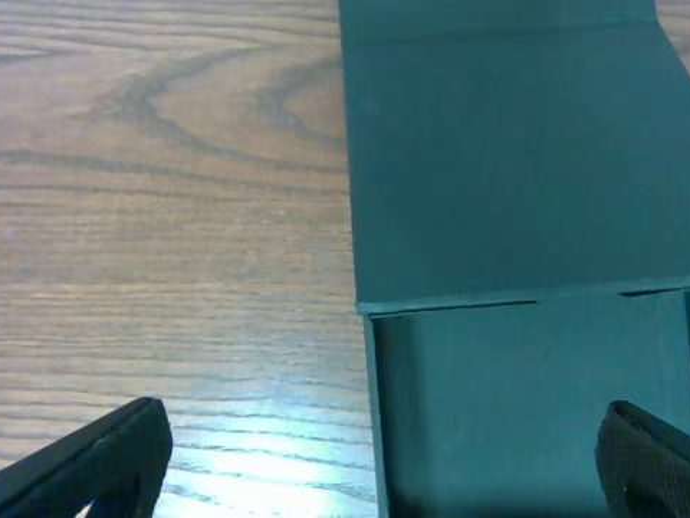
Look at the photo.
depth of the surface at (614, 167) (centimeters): 22.5
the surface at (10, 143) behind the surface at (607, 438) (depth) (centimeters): 21.9
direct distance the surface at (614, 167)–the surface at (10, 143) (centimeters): 35.6
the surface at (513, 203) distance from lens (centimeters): 22.0
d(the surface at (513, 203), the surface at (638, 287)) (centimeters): 6.6
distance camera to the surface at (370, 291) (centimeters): 20.6
